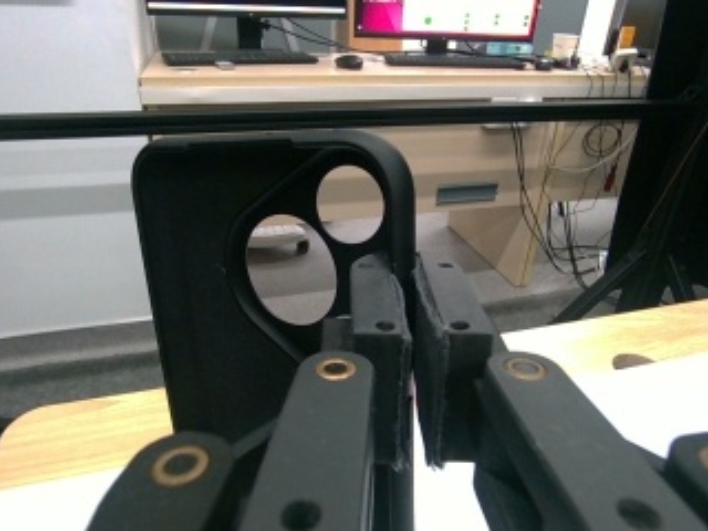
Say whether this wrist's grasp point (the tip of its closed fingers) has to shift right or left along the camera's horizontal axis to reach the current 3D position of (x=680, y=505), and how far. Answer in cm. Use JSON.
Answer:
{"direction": "right", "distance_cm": 2.3}

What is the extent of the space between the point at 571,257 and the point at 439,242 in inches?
21.31

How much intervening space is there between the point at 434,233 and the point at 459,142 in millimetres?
756

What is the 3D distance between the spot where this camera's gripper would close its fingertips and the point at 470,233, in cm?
199.3

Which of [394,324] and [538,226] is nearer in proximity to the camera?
[394,324]

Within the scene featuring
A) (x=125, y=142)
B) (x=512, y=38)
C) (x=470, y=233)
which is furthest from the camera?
(x=470, y=233)

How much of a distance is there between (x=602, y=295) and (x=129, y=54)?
56.58 inches

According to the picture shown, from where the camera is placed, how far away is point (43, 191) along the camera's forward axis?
117.2 centimetres

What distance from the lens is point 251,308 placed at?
15.8 centimetres

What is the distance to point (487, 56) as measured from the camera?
166.3cm

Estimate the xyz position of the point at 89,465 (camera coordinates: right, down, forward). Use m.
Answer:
(-0.191, 0.145, 0.344)

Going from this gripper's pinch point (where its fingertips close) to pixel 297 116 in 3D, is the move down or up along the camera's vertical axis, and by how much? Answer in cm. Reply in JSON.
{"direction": "up", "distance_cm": 30.4}

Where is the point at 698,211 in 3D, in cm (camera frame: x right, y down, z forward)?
(97.0, -15.3, 134.5)

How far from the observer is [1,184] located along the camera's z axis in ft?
3.743

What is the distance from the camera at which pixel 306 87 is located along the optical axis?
47.36 inches

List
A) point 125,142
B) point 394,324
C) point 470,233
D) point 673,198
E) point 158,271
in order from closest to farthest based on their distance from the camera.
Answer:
point 394,324
point 158,271
point 125,142
point 673,198
point 470,233

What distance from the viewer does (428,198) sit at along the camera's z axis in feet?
5.005

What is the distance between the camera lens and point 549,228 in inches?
66.86

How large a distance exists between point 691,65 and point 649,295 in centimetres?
63.6

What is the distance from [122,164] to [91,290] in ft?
1.245

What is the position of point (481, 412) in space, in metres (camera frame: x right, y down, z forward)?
(0.020, 0.023, 0.076)

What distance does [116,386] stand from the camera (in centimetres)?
129.2

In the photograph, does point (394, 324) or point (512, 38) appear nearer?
point (394, 324)

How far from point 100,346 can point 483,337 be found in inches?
61.37

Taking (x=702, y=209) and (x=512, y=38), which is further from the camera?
(x=512, y=38)

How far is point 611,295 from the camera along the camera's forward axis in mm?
1616

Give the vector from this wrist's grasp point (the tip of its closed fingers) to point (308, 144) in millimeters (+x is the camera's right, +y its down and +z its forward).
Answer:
(-22, -39, 15)
